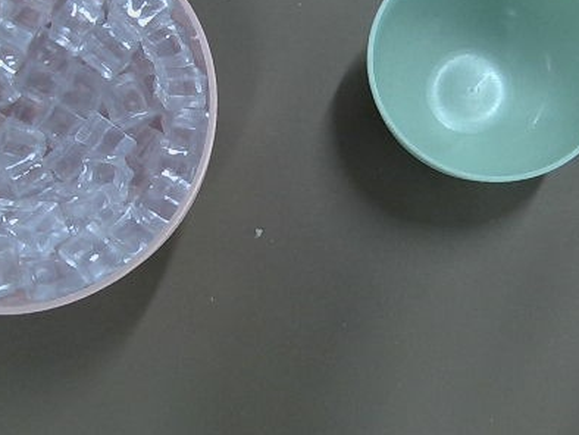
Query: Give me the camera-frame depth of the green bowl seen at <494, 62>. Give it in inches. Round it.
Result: 16
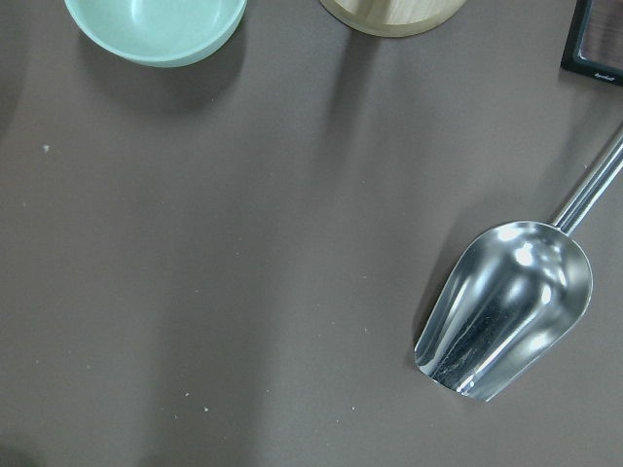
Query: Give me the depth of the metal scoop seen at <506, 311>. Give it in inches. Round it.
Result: 14
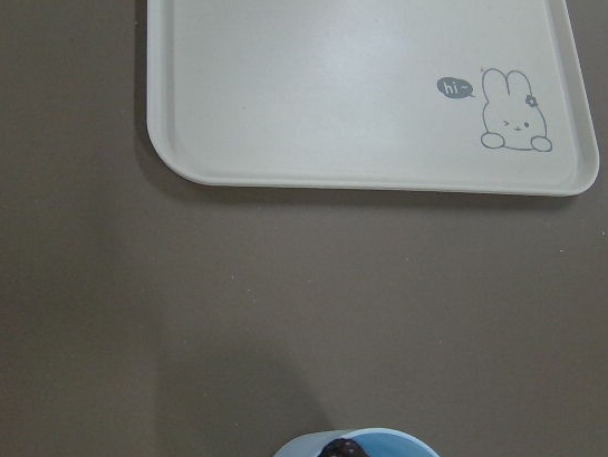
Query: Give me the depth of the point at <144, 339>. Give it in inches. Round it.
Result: 10
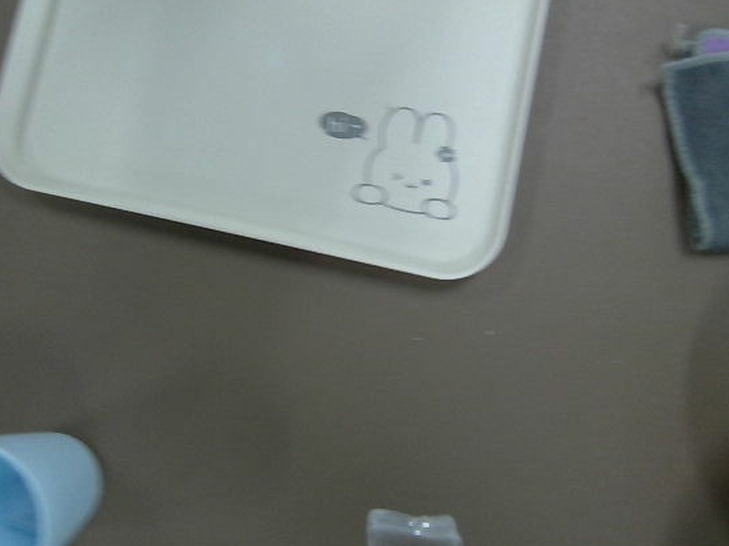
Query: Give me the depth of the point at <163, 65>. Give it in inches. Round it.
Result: 15
